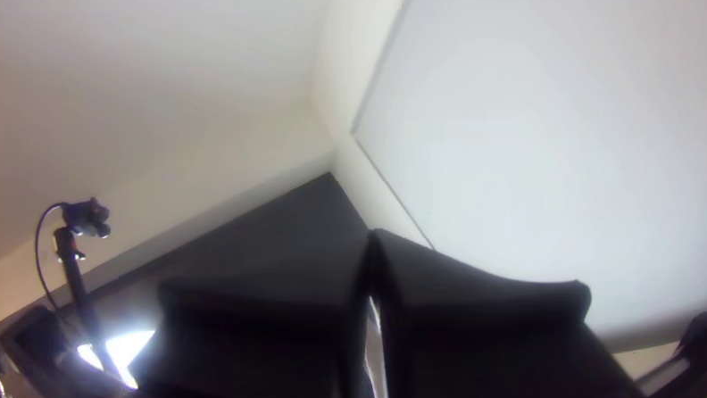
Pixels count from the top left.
Is pixel (237,39) or pixel (241,255) the nearer one?
A. pixel (237,39) B. pixel (241,255)
A
What is the distance between the camera and pixel (407,90)?
A. 1060 mm B. 1763 mm
A
how far away is pixel (592,199) from the camera in this shot
A. 1118 mm B. 629 mm C. 1986 mm
B
depth from camera for pixel (413,17)
A. 846 mm B. 1738 mm
A
I want to know how far pixel (438,40) is from the camera.
A. 819 mm B. 573 mm C. 400 mm D. 1172 mm
A
what depth is pixel (500,142) at
A. 314 mm B. 508 mm C. 823 mm D. 194 mm
C
